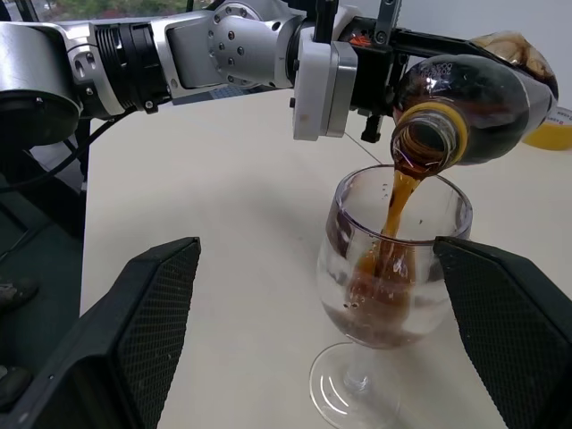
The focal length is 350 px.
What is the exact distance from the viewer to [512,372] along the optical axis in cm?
6.9

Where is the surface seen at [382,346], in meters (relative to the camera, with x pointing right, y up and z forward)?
(0.055, -0.070, 0.189)

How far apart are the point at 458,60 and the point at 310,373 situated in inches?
8.45

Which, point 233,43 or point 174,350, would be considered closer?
point 174,350

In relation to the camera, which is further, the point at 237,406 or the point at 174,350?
the point at 237,406

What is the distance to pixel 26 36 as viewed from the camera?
212 millimetres

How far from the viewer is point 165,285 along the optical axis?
0.249 ft

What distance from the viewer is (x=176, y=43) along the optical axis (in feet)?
0.78

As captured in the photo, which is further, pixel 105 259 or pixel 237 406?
pixel 105 259

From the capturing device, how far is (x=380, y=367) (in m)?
0.25

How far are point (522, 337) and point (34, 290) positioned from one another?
1385 mm

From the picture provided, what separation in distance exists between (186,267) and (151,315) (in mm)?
23

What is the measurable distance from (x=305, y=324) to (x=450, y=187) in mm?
163

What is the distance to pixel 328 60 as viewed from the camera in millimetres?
173

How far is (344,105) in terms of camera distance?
18.5 cm

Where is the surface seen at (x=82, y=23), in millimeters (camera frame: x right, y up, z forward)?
(-130, 127, 229)

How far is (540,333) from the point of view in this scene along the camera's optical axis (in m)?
0.06

